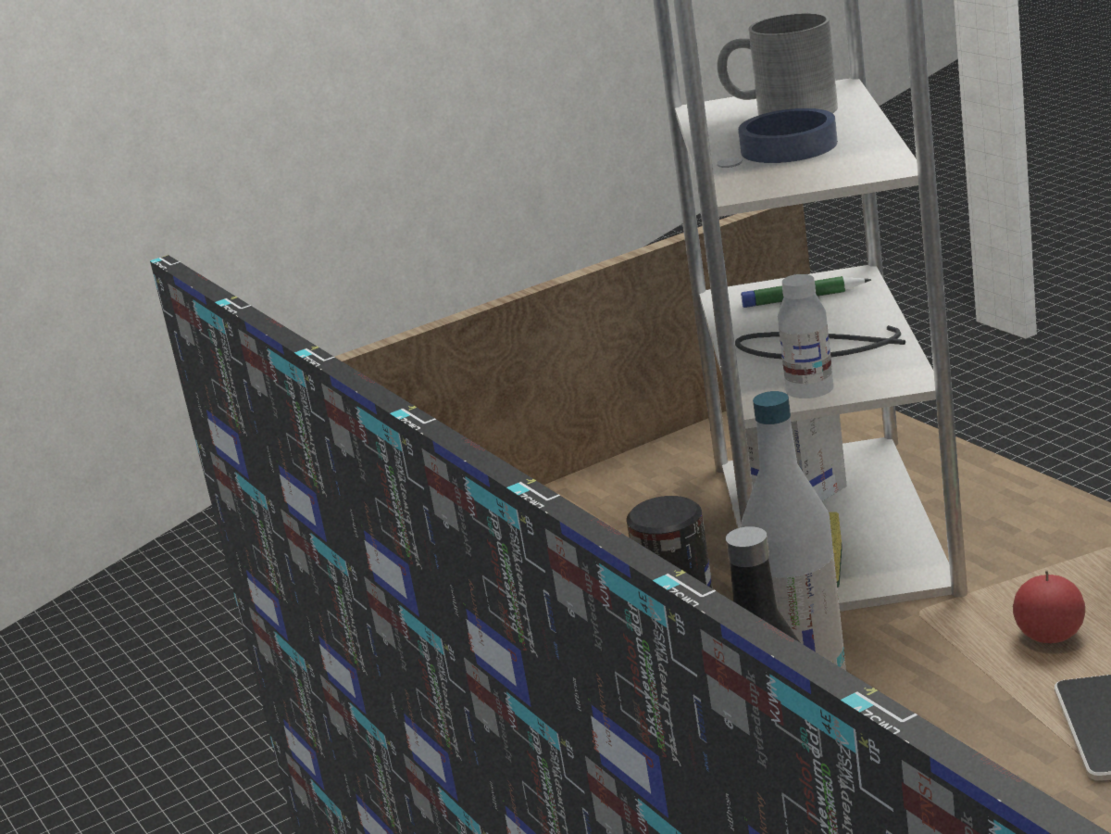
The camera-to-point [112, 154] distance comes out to three hundred seventy-eight centimetres.
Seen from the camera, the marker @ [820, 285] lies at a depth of two hundred four centimetres.
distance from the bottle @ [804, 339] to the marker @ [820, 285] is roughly twenty-six centimetres
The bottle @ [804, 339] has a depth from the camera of one hundred eighty centimetres.
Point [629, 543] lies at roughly one hundred twenty-four centimetres from the camera.
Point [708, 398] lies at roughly two hundred sixteen centimetres from the camera.
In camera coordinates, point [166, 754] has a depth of three hundred twenty-four centimetres.
